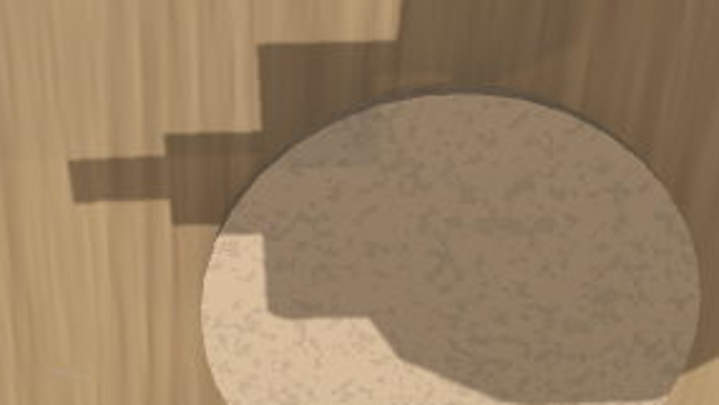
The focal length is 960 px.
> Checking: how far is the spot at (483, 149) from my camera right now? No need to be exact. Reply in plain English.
From the viewpoint of this photo, the spot at (483, 149) is 16 cm away.
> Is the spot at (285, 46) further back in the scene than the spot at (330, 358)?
No
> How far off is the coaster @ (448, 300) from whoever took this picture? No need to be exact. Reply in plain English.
Seen from the camera, the coaster @ (448, 300) lies at a depth of 18 cm.
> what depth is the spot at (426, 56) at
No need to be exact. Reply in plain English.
The distance between the camera and the spot at (426, 56) comes out to 16 cm.
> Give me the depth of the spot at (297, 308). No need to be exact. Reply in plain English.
Seen from the camera, the spot at (297, 308) lies at a depth of 18 cm.
